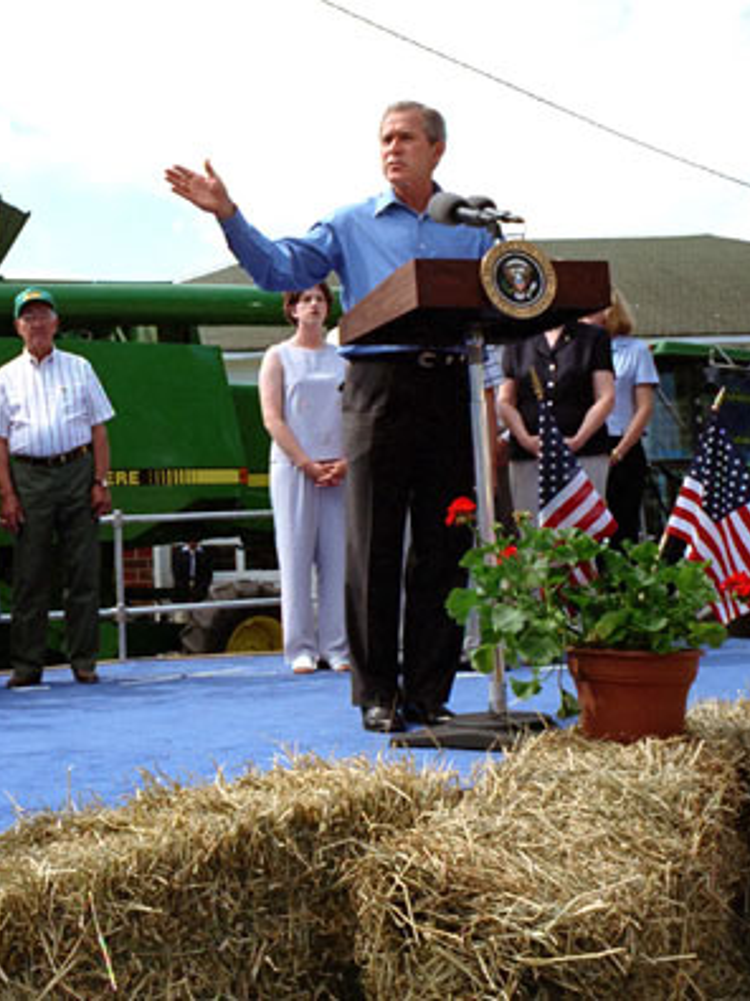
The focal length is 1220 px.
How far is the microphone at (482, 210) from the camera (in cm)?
299.6
